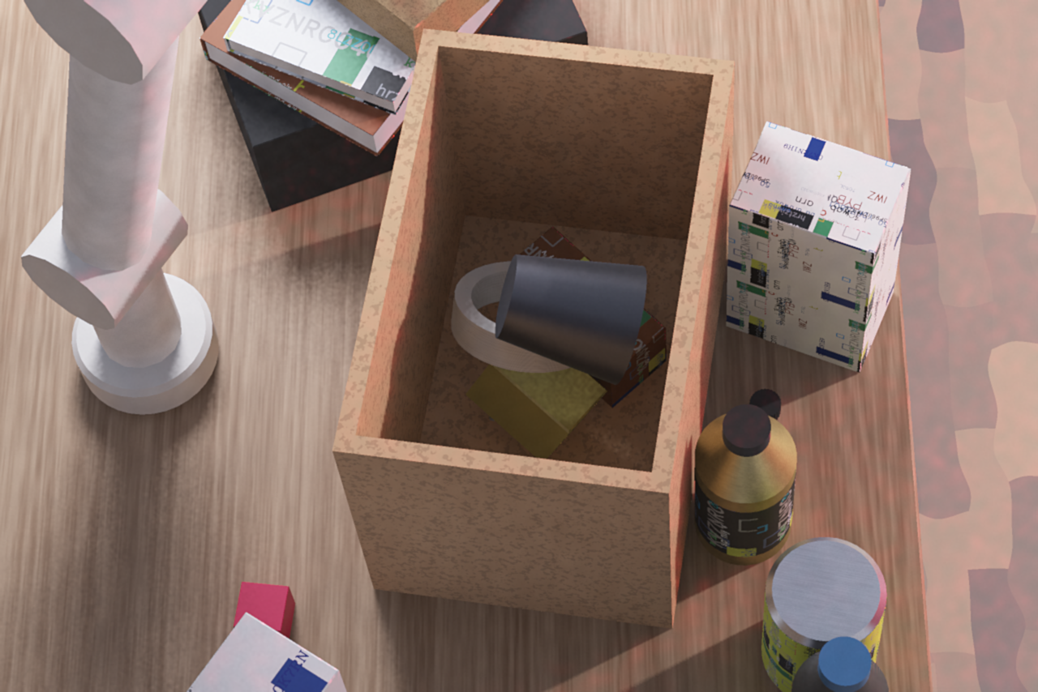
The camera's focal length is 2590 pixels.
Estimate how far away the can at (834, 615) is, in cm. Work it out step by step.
True size ≈ 7.2 cm
Edges: (764, 611), (882, 619)
Size in the image = √((882 − 764)² + (619 − 611)²) = 118 px
Distance from the camera = focal length × true size / size in the image = 2590 × 7.2 / 118 = 158.0 cm
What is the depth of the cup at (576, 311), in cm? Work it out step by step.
True size ≈ 9.0 cm
Edges: (501, 293), (639, 327)
Size in the image = √((639 − 501)² + (327 − 293)²) = 142 px
Distance from the camera = focal length × true size / size in the image = 2590 × 9.0 / 142 = 164.2 cm
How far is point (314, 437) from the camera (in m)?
1.773
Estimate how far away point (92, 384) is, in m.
1.772
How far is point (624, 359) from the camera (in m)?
1.609
